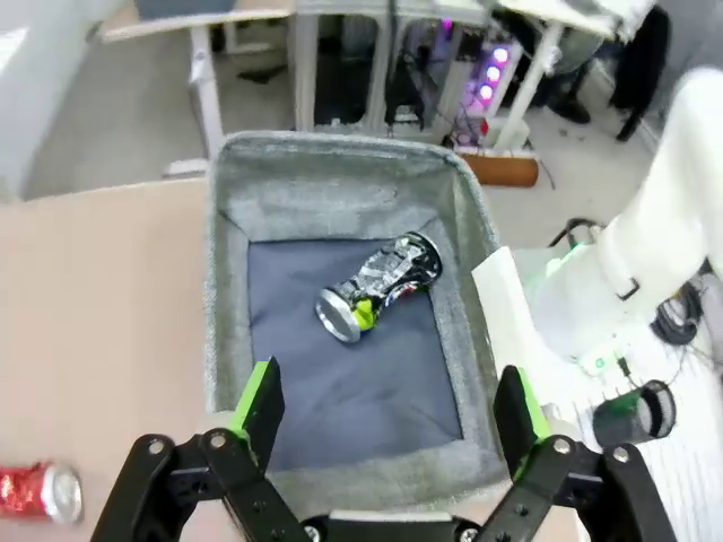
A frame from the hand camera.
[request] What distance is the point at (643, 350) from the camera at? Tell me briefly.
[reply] From the viewpoint of this photo, the point at (643, 350) is 550 millimeters away.
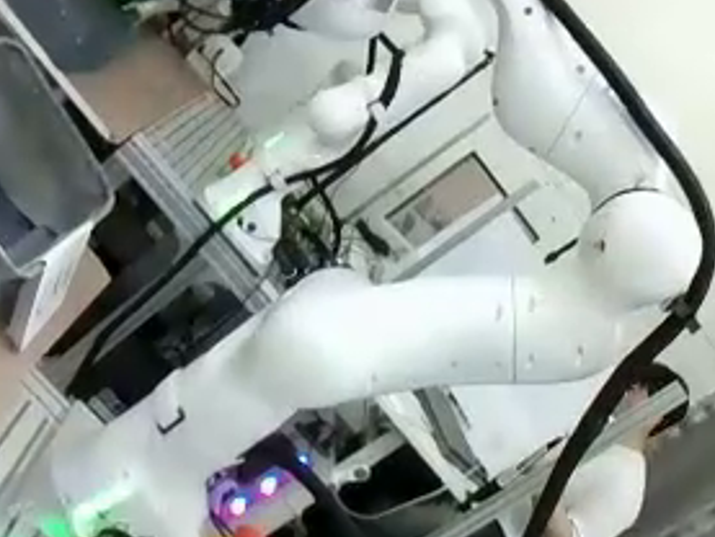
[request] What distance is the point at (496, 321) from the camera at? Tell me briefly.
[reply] From the viewpoint of this photo, the point at (496, 321) is 848 millimeters away.
